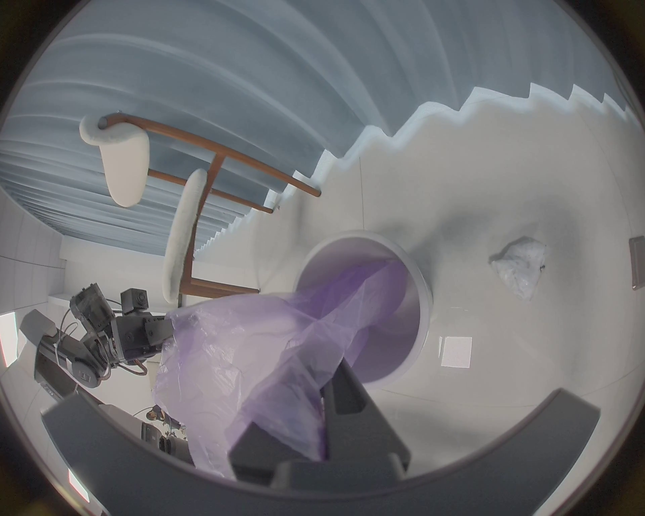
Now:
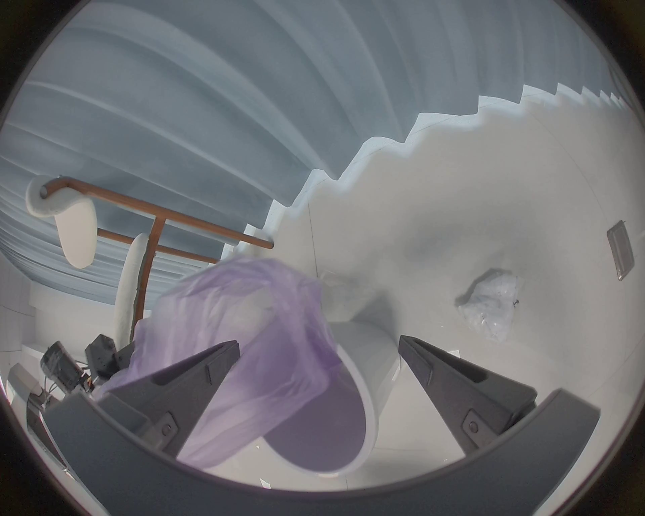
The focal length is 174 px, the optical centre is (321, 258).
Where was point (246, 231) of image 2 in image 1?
[295, 177]
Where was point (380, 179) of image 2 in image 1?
[433, 142]
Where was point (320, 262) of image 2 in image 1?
[368, 210]
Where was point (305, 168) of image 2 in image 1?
[360, 123]
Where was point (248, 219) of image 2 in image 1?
[298, 166]
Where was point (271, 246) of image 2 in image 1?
[318, 194]
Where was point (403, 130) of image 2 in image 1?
[459, 100]
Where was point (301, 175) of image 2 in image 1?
[356, 129]
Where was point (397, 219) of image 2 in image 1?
[446, 179]
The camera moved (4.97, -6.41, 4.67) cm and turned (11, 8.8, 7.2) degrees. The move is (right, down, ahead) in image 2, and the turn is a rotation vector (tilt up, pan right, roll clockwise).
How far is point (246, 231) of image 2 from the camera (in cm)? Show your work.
Same point in image 1: (295, 177)
Lens distortion: small
With the camera's turn undone = (295, 177) rotated by (-11, -8.8, -7.2) degrees = (262, 218)
Shift in x = 262 − 246 = 16 px
Pixels from centre = 262 − 321 = -59 px
Depth = (focal length × move right − pixels from centre × move ahead) / shift = (174 × 4.97 − (-59) × 4.67) / 16 = (864.78 − (-275.53)) / 16 = 1140.31 / 16 = 71.3 cm
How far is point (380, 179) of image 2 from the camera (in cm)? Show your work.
Same point in image 1: (433, 142)
Lens distortion: too large to triangulate
Depth by eye ≈ 43.2 cm
